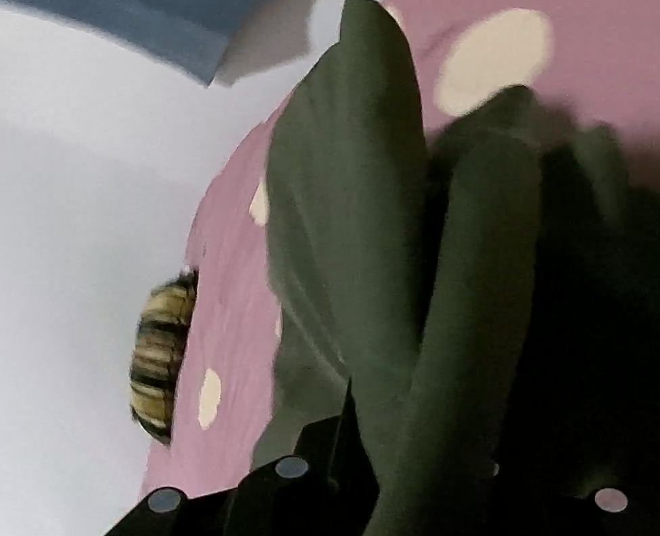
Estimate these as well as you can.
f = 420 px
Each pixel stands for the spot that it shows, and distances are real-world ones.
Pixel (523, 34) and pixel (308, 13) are 557 mm apart.
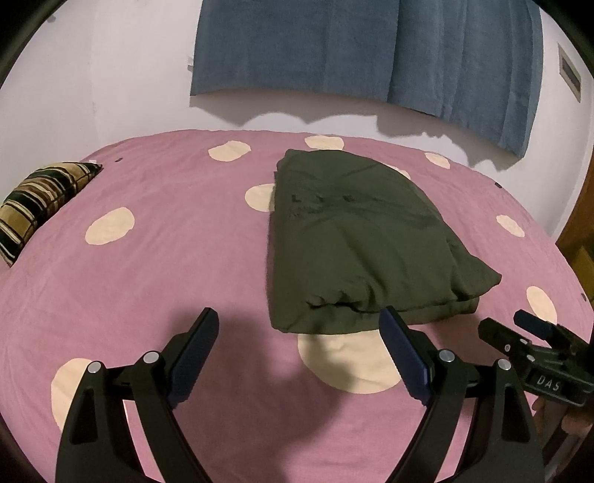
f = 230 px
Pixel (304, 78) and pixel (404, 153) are 389 mm apart.
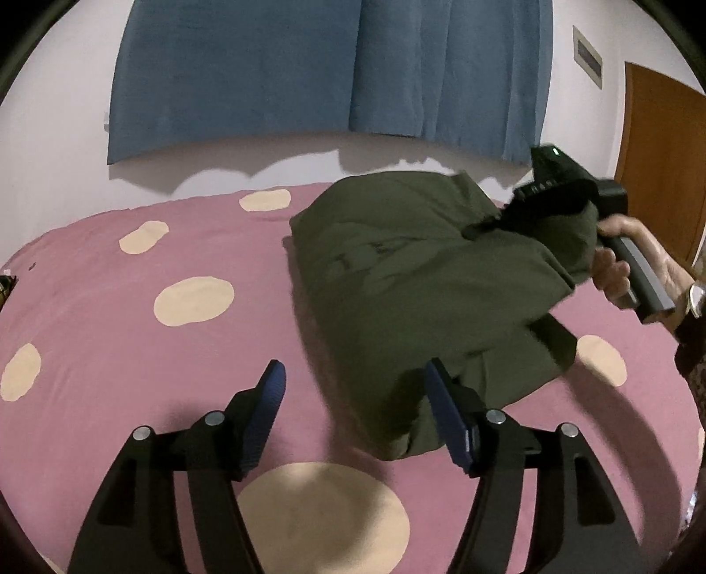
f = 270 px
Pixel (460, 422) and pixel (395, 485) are 109 mm apart.
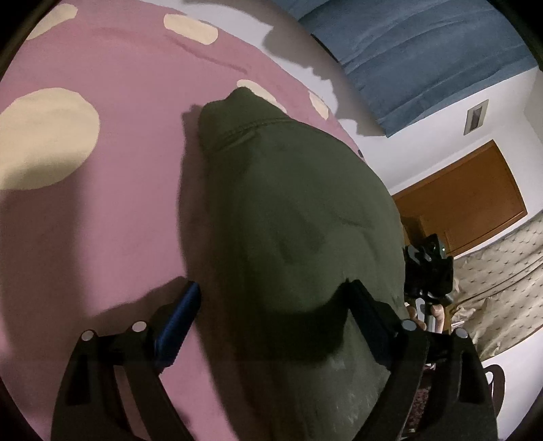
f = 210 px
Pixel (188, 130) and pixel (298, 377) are 184 mm apart.
